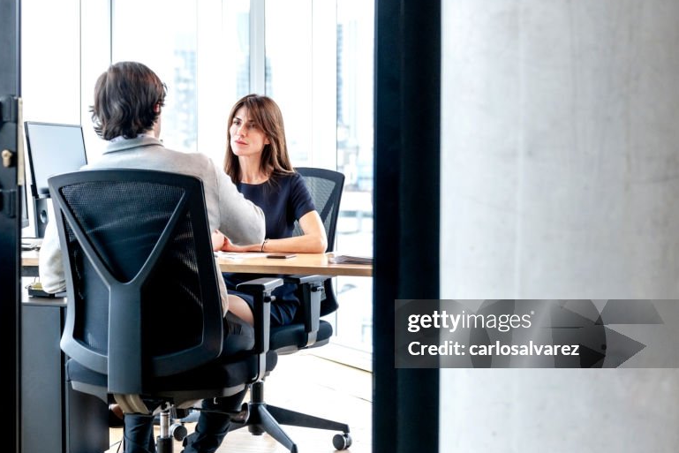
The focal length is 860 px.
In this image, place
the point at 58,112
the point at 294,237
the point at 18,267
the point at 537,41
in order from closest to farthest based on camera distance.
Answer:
the point at 537,41 < the point at 18,267 < the point at 294,237 < the point at 58,112

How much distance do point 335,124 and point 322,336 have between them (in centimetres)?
259

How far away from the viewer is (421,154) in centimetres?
164

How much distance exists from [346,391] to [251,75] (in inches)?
100

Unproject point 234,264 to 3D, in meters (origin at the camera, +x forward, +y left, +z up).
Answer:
(2.85, 0.35, -0.13)

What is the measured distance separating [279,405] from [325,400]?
10.8 inches

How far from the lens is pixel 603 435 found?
159 centimetres

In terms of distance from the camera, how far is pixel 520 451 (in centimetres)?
161

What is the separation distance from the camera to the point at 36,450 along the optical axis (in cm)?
312

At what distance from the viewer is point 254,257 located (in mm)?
3068

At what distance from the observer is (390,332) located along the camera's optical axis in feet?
5.38

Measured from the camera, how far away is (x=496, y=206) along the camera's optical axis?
63.2 inches

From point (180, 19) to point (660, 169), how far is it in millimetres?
4573

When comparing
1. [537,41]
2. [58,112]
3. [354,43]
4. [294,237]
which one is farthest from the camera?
[354,43]

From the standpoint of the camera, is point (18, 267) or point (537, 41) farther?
point (18, 267)

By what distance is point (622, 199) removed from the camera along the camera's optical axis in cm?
158

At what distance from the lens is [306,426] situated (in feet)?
11.8

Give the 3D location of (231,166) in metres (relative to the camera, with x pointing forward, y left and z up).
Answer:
(3.68, 0.46, 0.26)

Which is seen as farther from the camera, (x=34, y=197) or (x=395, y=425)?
(x=34, y=197)

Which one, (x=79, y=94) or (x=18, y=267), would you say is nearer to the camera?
(x=18, y=267)

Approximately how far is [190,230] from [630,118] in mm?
1193

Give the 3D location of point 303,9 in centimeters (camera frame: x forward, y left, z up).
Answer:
(588, 25, 147)

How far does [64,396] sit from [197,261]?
1.09m
